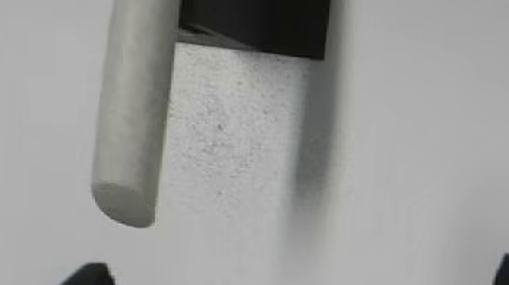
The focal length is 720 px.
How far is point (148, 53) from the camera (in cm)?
21.1
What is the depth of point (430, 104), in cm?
34.1
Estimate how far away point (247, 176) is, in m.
0.356
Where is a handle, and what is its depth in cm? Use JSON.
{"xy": [135, 34], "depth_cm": 21.0}
